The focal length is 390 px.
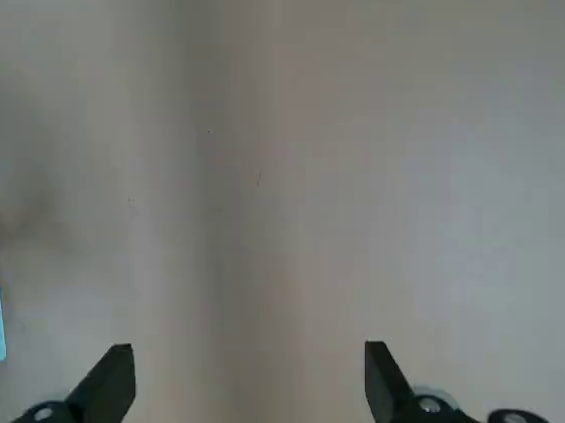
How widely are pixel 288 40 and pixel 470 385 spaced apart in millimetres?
576

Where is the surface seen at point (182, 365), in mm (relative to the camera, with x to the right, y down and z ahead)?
(-155, 239, 602)

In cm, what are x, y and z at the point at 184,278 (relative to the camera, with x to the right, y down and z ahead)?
(-14.7, 9.9, 58.2)

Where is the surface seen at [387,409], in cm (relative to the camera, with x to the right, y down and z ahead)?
(3.0, 5.7, 11.4)

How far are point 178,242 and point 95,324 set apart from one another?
18.6cm

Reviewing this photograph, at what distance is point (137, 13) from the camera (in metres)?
0.528

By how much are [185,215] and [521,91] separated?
500 millimetres

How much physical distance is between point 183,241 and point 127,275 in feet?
0.329

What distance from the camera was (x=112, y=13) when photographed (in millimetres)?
528

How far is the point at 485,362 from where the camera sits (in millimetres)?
596

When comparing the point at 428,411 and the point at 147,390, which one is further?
the point at 147,390

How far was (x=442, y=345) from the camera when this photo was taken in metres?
0.594

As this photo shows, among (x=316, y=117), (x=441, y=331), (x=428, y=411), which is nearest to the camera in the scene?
(x=428, y=411)

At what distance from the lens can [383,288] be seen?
0.582 meters

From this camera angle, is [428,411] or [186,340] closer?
[428,411]

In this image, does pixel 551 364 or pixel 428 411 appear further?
pixel 551 364

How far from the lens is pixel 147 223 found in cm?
57.1

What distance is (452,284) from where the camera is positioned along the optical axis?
58.0cm

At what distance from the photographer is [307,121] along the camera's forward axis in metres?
0.549

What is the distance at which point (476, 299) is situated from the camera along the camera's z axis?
583 mm

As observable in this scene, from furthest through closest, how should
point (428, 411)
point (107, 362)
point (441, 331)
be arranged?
1. point (441, 331)
2. point (107, 362)
3. point (428, 411)

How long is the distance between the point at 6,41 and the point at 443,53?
1.990 ft

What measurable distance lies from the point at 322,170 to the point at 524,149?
0.927 ft
